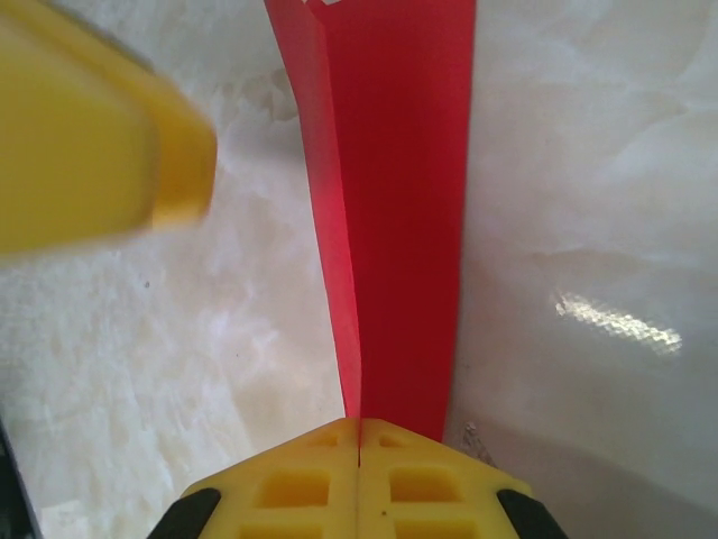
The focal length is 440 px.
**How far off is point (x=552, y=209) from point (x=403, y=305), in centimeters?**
~4.2 cm.

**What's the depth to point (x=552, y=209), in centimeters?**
~9.7 cm.

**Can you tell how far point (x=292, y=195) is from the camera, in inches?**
~6.1 in.

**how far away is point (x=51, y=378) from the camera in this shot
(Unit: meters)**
~0.287 m.

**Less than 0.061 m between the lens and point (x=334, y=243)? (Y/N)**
N.

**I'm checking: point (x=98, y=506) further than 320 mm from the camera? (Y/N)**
N.

